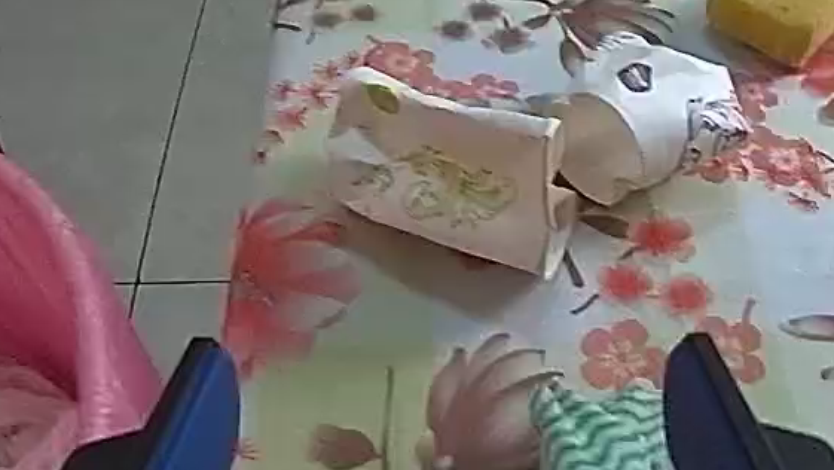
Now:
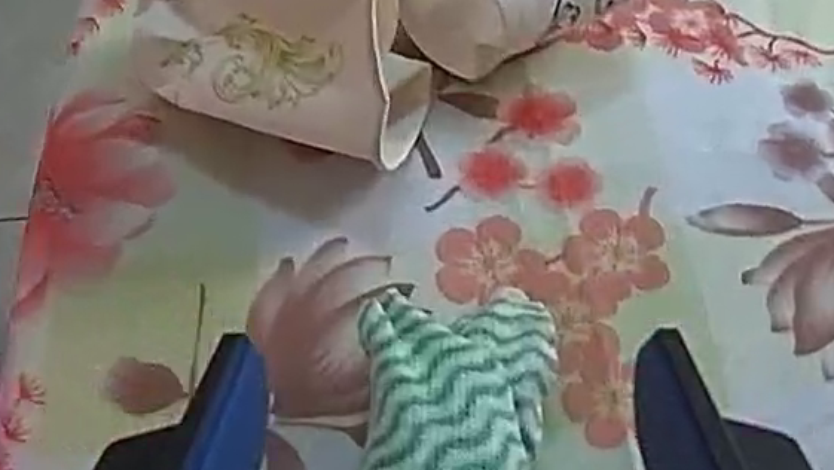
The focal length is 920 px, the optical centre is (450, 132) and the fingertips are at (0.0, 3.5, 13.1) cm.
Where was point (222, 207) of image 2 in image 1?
[401, 303]
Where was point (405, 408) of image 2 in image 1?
[573, 467]
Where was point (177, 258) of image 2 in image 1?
[365, 344]
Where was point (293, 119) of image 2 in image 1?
[470, 237]
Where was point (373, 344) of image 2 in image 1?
[544, 419]
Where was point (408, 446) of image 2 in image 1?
out of view
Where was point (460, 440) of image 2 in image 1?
out of view
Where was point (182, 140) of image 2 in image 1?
[364, 245]
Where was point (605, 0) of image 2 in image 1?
[721, 145]
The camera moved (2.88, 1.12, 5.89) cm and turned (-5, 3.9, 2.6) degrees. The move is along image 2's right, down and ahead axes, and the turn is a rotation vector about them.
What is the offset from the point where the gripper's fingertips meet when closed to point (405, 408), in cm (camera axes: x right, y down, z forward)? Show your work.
Same point in image 1: (573, 467)
Lens distortion: too large to triangulate
Estimated depth: about 17.7 cm
Right of the camera: about -0.9 cm
Down from the camera: about 5.5 cm
Offset = (right, down, depth) - fingertips = (-0.9, 5.5, 17.7) - (0.0, 3.5, 13.1) = (-0.9, 2.0, 4.6) cm
Between the fingers? no
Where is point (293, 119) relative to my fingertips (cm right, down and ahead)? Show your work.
Same point in image 1: (470, 237)
Lens distortion: small
Without the rotation = (470, 237) rotated by (5, -3.9, -2.6) degrees = (410, 157)
Parallax in x = 410 - 293 = 117 px
Pixels from centre = 410 - 450 = -40 px
Depth = (focal length * move right - pixels from centre * move ahead) / parallax = (920 * 2.88 - (-40) * 5.89) / 117 = (2649.6 - (-235.6)) / 117 = 2885.2 / 117 = 24.7 cm
Right of the camera = (x - centre x) * depth / focal length = (293 - 450) * 24.7 / 920 = -4.2 cm
Down from the camera = (y - centre y) * depth / focal length = (119 - 132) * 24.7 / 920 = -0.3 cm
Offset = (right, down, depth) - fingertips = (-4.2, -0.3, 24.7) - (0.0, 3.5, 13.1) = (-4.2, -3.8, 11.6) cm
Between the fingers? no
